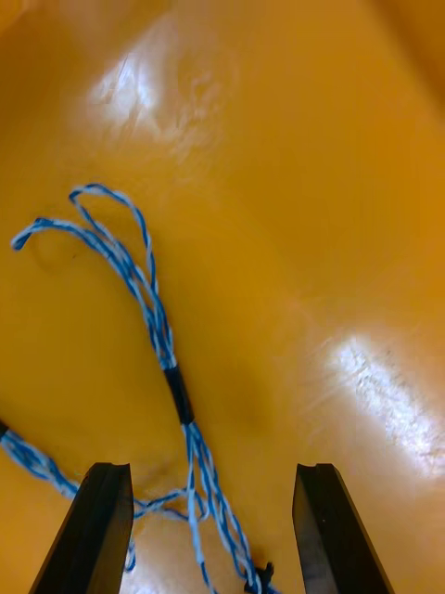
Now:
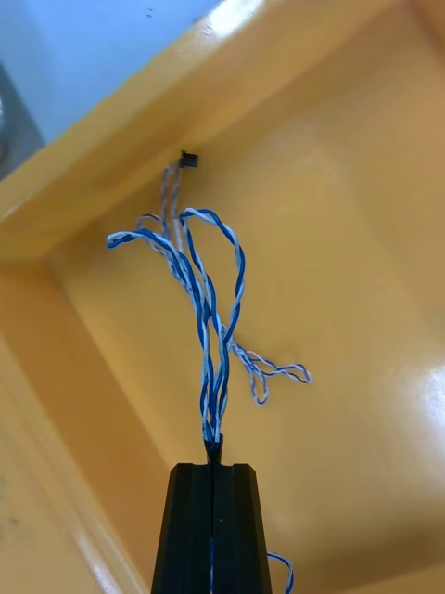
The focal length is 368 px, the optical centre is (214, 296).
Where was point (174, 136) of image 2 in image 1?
out of view
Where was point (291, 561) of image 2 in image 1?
out of view
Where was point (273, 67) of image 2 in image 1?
out of view
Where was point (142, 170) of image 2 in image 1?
out of view
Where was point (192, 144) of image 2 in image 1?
out of view
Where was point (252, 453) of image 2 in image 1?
out of view
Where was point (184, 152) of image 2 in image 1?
out of view
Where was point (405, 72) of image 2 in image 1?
out of view
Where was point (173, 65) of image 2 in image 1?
out of view
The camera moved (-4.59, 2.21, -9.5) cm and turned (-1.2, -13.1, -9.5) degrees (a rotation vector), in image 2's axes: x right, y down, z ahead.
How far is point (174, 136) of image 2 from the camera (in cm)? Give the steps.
In image 1: out of view, so can't triangulate
Depth by eye: about 20.3 cm
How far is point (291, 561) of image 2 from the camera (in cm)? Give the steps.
In image 1: out of view, so can't triangulate
Depth by eye: about 24.9 cm
